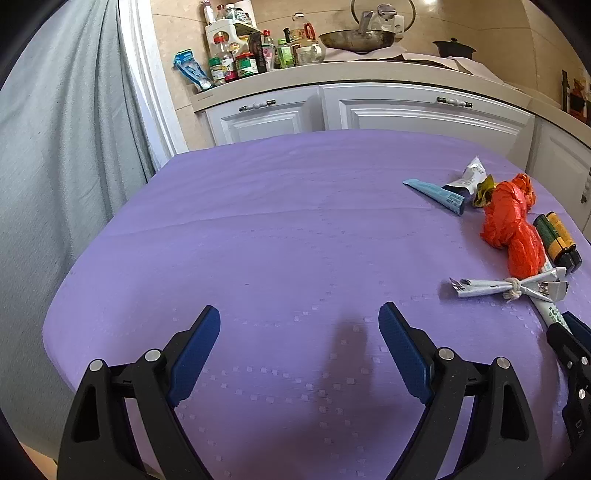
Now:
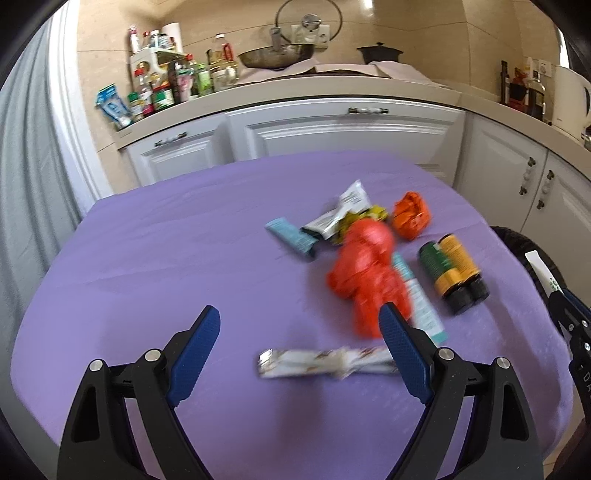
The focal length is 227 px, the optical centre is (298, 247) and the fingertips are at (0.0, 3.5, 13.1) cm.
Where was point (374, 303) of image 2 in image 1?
[529, 247]
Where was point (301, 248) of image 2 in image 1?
[455, 201]
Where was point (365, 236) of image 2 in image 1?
[513, 193]
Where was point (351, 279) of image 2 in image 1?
[509, 226]
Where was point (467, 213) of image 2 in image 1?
[554, 204]
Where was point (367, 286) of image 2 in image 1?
[523, 232]
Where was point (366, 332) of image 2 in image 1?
[521, 272]
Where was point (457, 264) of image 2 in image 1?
[562, 235]
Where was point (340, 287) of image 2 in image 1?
[497, 234]
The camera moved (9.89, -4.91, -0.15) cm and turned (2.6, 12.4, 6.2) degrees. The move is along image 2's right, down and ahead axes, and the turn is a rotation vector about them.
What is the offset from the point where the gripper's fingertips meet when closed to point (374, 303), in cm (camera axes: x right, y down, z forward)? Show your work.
In image 1: (529, 247)
Lens distortion: too large to triangulate
Depth by eye ≈ 14.0 cm
Right of the camera ≈ 5.0 cm
Down from the camera ≈ 3.6 cm
From the fingertips = (right, down, depth) − fingertips = (5.0, 3.6, 14.0) − (0.0, 3.5, 13.1) = (5.0, 0.1, 0.9) cm
Would the fingertips close on that exact spot? no
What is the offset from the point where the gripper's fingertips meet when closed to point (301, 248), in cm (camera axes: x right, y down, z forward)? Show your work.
In image 1: (455, 201)
Lens distortion: too large to triangulate
Depth by eye ≈ 20.9 cm
Right of the camera = (x − centre x) × depth / focal length = (301 − 298) × 20.9 / 227 = 0.3 cm
Down from the camera = (y − centre y) × depth / focal length = (248 − 247) × 20.9 / 227 = 0.1 cm
From the fingertips = (right, down, depth) − fingertips = (0.3, 0.1, 20.9) − (0.0, 3.5, 13.1) = (0.3, -3.4, 7.8) cm
Would the fingertips close on that exact spot? no
